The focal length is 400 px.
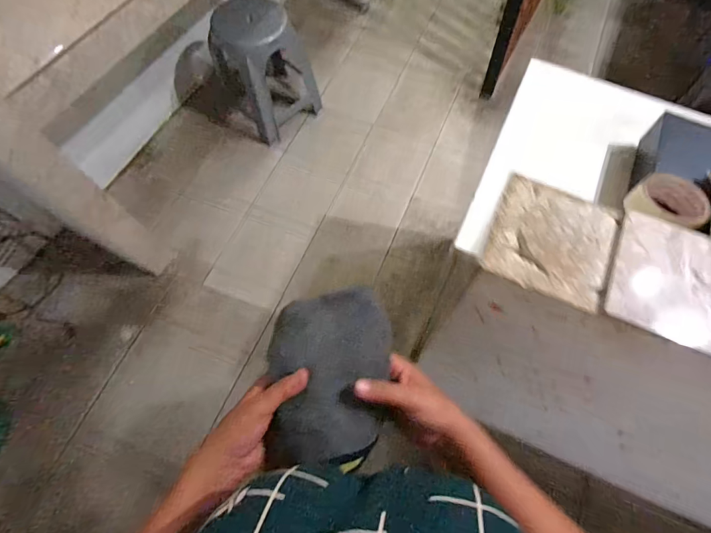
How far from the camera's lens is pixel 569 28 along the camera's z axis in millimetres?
2045

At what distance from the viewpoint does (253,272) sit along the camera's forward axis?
5.513ft

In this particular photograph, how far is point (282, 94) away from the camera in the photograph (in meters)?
1.82

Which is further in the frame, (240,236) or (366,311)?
(240,236)

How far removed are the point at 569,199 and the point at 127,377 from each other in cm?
158.8

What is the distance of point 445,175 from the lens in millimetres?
1689

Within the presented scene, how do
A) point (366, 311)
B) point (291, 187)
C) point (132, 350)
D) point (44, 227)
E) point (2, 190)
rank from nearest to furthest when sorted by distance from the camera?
1. point (366, 311)
2. point (2, 190)
3. point (44, 227)
4. point (132, 350)
5. point (291, 187)

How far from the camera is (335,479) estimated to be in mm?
384

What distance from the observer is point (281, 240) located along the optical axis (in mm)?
1698

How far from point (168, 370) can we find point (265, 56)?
1224 millimetres

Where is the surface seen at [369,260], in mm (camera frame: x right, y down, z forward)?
(60, -24, 1535)

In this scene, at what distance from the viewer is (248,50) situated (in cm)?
152.9

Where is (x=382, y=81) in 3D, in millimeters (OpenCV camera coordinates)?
(139, -887, 1912)

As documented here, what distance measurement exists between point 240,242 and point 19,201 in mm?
653

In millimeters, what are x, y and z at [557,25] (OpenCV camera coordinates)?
(1100, -1313, 2067)

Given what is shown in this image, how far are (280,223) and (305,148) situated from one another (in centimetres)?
36.8

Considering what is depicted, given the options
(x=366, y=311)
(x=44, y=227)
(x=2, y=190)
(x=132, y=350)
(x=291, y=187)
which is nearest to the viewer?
(x=366, y=311)

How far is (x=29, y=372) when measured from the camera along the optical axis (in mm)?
1457

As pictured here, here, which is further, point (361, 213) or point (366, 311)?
point (361, 213)

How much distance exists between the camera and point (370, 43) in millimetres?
2002

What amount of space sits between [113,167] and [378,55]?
4.201 feet

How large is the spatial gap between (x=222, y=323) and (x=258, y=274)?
232mm

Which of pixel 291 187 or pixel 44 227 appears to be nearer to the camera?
pixel 44 227
